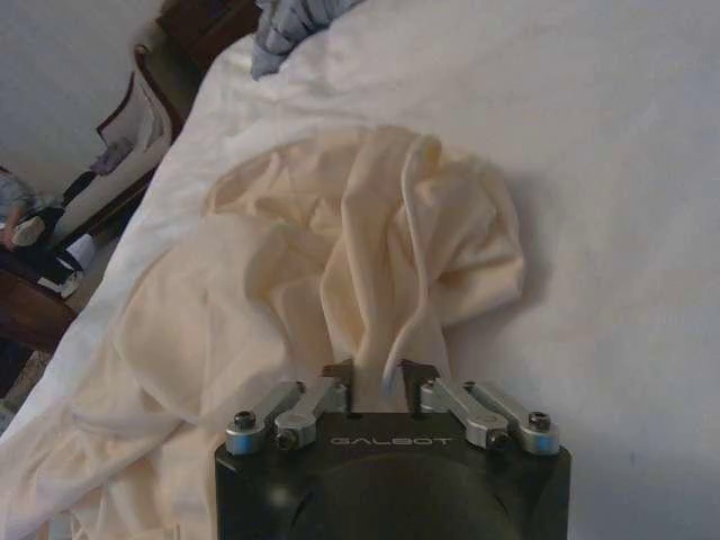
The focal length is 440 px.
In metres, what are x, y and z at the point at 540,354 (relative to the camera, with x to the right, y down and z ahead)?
(0.090, 0.040, 0.213)

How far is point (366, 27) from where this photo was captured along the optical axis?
2.312ft

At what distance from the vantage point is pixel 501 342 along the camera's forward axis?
22.9 centimetres

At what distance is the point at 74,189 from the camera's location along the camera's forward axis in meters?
3.55

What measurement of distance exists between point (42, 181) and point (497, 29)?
14.113 feet

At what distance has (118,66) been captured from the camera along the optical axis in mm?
3150

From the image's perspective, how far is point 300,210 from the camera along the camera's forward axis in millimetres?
305

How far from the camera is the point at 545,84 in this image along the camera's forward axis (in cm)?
34.1

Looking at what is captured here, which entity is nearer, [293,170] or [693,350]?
[693,350]

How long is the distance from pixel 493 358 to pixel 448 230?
7.7cm

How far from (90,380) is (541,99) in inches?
15.44

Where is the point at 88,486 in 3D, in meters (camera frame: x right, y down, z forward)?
(-0.173, 0.138, 0.284)

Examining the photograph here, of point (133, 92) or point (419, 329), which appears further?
point (133, 92)

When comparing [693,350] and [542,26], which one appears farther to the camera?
[542,26]

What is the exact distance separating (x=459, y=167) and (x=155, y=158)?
303.9 centimetres

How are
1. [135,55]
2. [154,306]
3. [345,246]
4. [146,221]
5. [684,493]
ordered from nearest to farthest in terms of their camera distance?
1. [684,493]
2. [345,246]
3. [154,306]
4. [146,221]
5. [135,55]

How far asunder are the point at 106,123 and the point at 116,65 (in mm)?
438

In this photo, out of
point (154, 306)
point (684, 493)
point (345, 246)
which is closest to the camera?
point (684, 493)

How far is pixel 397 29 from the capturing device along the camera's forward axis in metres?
0.62

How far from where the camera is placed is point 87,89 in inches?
127.39

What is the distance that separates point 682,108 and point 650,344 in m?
0.15

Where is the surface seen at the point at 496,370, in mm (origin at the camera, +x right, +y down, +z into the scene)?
(72, 49, 222)

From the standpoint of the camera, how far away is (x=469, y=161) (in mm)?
328
